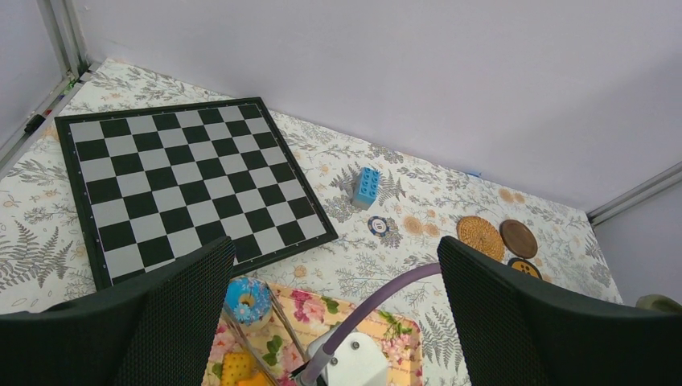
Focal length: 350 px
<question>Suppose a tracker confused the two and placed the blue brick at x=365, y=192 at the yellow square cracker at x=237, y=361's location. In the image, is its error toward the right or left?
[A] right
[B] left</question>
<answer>[B] left</answer>
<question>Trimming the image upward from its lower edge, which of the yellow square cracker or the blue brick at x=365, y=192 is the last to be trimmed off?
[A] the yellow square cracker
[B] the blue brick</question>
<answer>[B] the blue brick</answer>
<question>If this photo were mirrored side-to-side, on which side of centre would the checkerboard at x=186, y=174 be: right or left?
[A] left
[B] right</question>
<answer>[B] right</answer>
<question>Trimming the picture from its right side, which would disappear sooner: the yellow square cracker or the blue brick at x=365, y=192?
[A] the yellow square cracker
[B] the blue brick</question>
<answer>[B] the blue brick</answer>
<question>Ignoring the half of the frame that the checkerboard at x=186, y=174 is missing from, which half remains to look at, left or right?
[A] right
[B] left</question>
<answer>[B] left</answer>
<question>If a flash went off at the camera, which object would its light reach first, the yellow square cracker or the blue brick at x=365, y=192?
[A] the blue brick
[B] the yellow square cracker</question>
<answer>[B] the yellow square cracker</answer>
